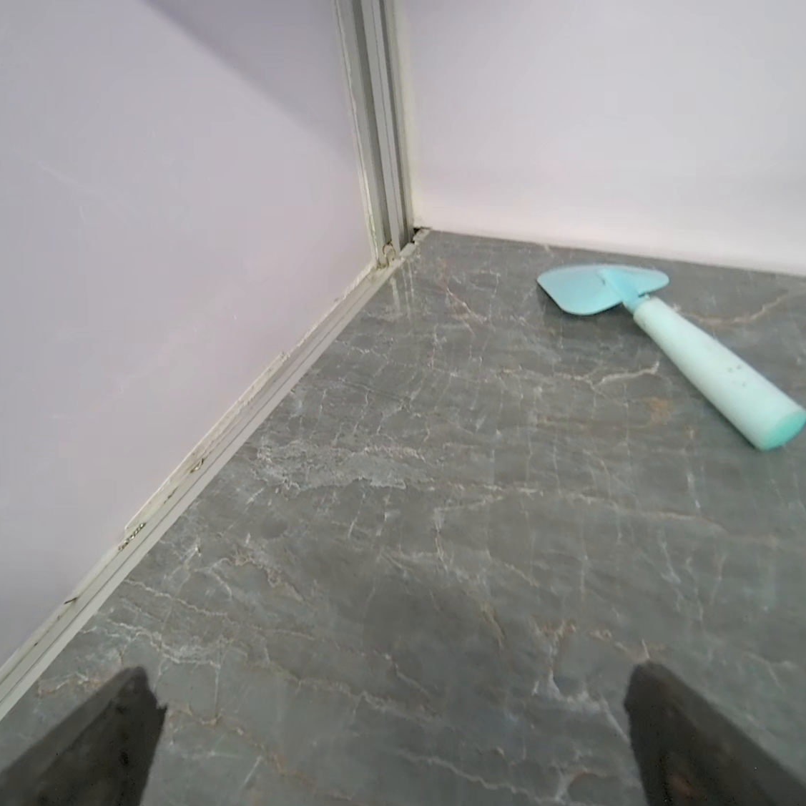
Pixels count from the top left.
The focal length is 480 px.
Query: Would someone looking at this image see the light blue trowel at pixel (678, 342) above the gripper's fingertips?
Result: yes
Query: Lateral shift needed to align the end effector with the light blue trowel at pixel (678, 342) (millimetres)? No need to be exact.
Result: right by 169 millimetres
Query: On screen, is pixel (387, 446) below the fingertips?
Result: no
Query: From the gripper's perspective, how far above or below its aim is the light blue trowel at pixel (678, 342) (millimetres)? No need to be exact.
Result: up by 2 millimetres
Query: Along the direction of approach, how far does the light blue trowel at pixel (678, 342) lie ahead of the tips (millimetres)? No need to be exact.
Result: 202 millimetres
